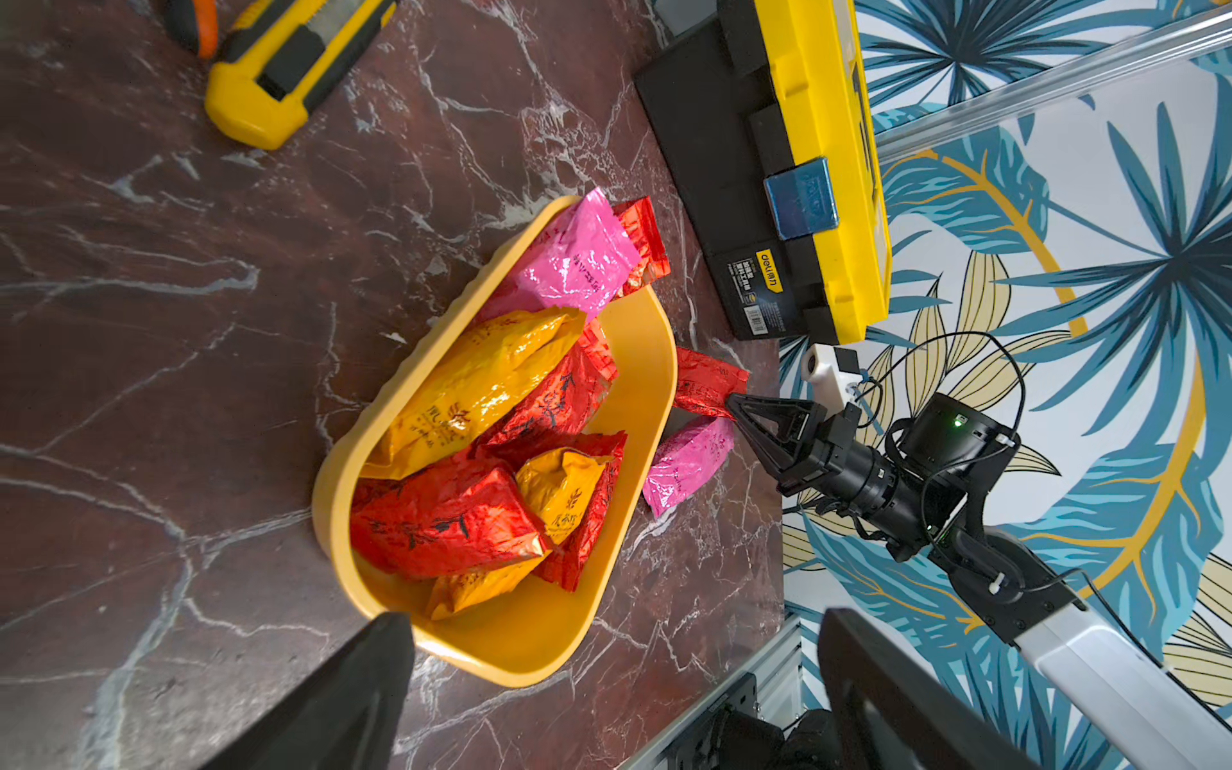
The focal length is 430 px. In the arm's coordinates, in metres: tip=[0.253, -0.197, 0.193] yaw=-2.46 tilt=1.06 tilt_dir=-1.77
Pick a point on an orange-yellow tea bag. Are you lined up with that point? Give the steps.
Orange-yellow tea bag: at (502, 354)
Going straight down, the gripper lands at: (306, 531)
Error right in the picture ≈ 0.043 m
Error up in the picture ≈ 0.075 m
Picture right, in the arm's axes = (cos(yaw), sin(yaw)) = (cos(-2.46), sin(-2.46)) = (-0.777, -0.630)
Picture up, in the arm's axes = (-sin(yaw), cos(yaw)) = (0.630, -0.777)
Move = error right · picture right + error up · picture up = 0.043 · (-0.777, -0.630) + 0.075 · (0.630, -0.777) = (0.014, -0.085) m
New position = tip + move = (0.253, -0.197) + (0.014, -0.085) = (0.267, -0.282) m
Length of the move = √(0.014² + (-0.085)²) = 0.086 m
Lined up (within 0.02 m)? 0.086 ≥ 0.02, so no
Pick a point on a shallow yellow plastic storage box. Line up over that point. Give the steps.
Shallow yellow plastic storage box: at (511, 640)
Going straight down, the gripper lands at: (306, 531)
Error right in the picture ≈ 0.085 m
Error up in the picture ≈ -0.061 m
Picture right, in the arm's axes = (cos(yaw), sin(yaw)) = (cos(-2.46), sin(-2.46)) = (-0.777, -0.630)
Picture up, in the arm's axes = (-sin(yaw), cos(yaw)) = (0.630, -0.777)
Move = error right · picture right + error up · picture up = 0.085 · (-0.777, -0.630) + (-0.061) · (0.630, -0.777) = (-0.104, -0.006) m
New position = tip + move = (0.253, -0.197) + (-0.104, -0.006) = (0.149, -0.203) m
Length of the move = √((-0.104)² + (-0.006)²) = 0.104 m
Lined up before the move (within 0.02 m)? 0.104 ≥ 0.02, so no
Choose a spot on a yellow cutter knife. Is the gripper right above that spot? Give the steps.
Yellow cutter knife: at (289, 52)
Going straight down, the gripper lands at: (306, 531)
Error right in the picture ≈ -0.028 m
Error up in the picture ≈ 0.199 m
Picture right, in the arm's axes = (cos(yaw), sin(yaw)) = (cos(-2.46), sin(-2.46)) = (-0.777, -0.630)
Picture up, in the arm's axes = (-sin(yaw), cos(yaw)) = (0.630, -0.777)
Move = error right · picture right + error up · picture up = -0.028 · (-0.777, -0.630) + 0.199 · (0.630, -0.777) = (0.147, -0.137) m
New position = tip + move = (0.253, -0.197) + (0.147, -0.137) = (0.400, -0.334) m
Length of the move = √(0.147² + (-0.137)²) = 0.201 m
Lined up (within 0.02 m)? 0.201 ≥ 0.02, so no
